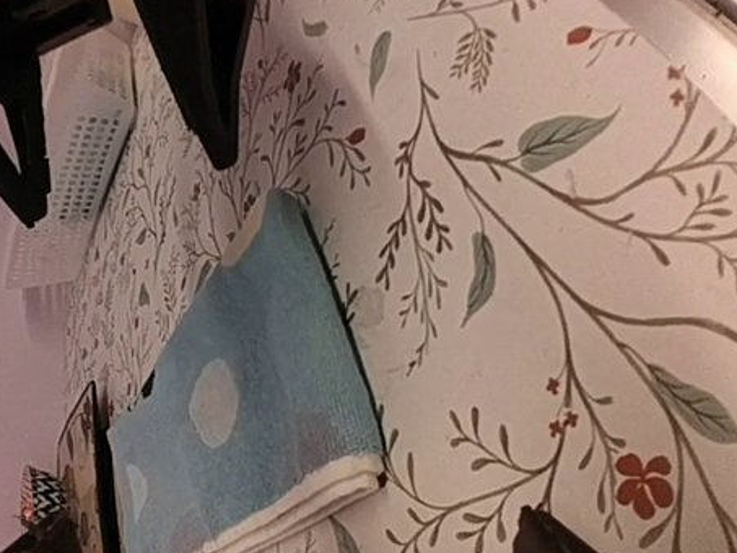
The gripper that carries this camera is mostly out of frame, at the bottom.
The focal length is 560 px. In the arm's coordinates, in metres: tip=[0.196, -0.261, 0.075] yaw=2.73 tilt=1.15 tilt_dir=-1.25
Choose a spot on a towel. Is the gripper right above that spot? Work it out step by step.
Towel: at (248, 441)
Spot straight below the gripper: (522, 502)
Error right in the image ≈ -0.126 m
Error up in the image ≈ 0.018 m
Image right, in the arm's axes = (cos(yaw), sin(yaw)) = (cos(2.73), sin(2.73)) = (-0.916, 0.400)
Image up, in the arm's axes = (-sin(yaw), cos(yaw)) = (-0.400, -0.916)
Move = error right · image right + error up · image up = -0.126 · (-0.916, 0.400) + 0.018 · (-0.400, -0.916) = (0.108, -0.067) m
Goal = tip + move = (0.196, -0.261) + (0.108, -0.067) = (0.304, -0.328) m
Distance to move = √(0.108² + (-0.067)²) = 0.127 m
Lined up (within 0.02 m)? 0.127 ≥ 0.02, so no
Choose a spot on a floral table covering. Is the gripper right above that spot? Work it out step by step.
Floral table covering: at (578, 270)
Spot straight below the gripper: (522, 502)
Error right in the image ≈ 0.022 m
Error up in the image ≈ 0.059 m
Image right, in the arm's axes = (cos(yaw), sin(yaw)) = (cos(2.73), sin(2.73)) = (-0.916, 0.400)
Image up, in the arm's axes = (-sin(yaw), cos(yaw)) = (-0.400, -0.916)
Move = error right · image right + error up · image up = 0.022 · (-0.916, 0.400) + 0.059 · (-0.400, -0.916) = (-0.044, -0.045) m
Goal = tip + move = (0.196, -0.261) + (-0.044, -0.045) = (0.152, -0.306) m
Distance to move = √((-0.044)² + (-0.045)²) = 0.063 m
Lined up (within 0.02 m)? 0.063 ≥ 0.02, so no
